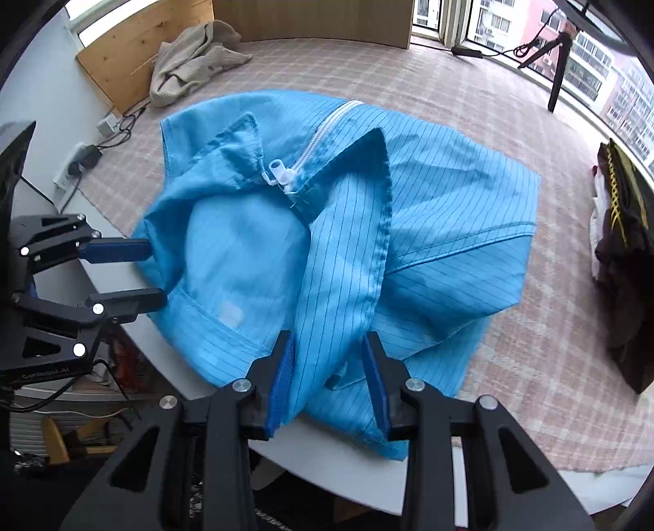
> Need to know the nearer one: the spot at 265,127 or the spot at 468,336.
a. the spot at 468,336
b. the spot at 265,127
a. the spot at 468,336
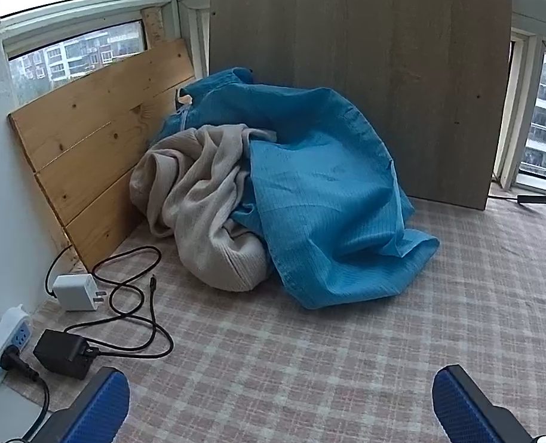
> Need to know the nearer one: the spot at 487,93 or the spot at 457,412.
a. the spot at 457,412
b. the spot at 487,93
a. the spot at 457,412
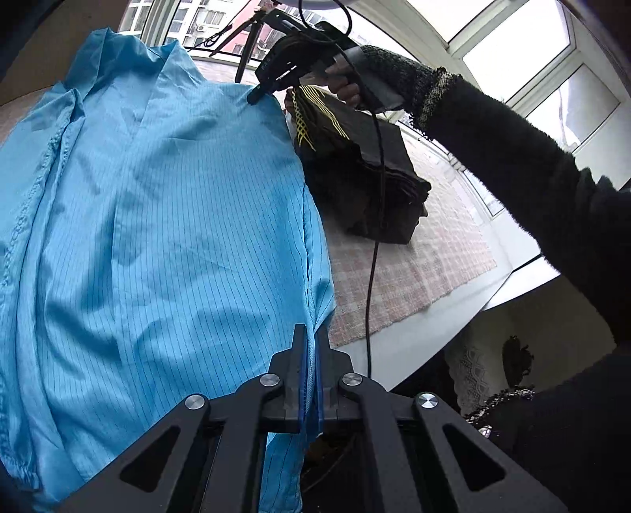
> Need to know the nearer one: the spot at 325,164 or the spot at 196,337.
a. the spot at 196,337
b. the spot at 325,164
a. the spot at 196,337
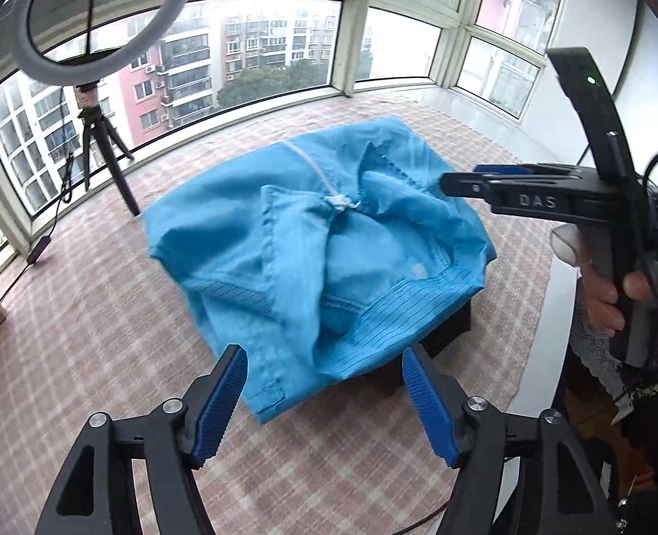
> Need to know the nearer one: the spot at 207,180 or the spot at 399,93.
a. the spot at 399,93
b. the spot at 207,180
b. the spot at 207,180
